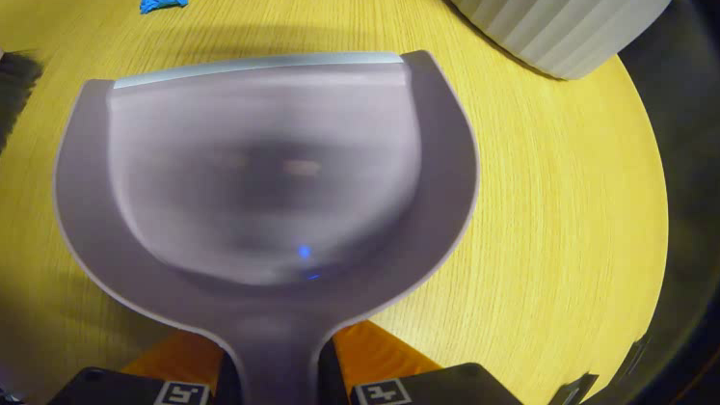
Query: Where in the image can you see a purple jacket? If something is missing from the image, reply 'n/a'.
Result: n/a
Query: Does this frame include the dustpan? Reply YES or NO.
Result: YES.
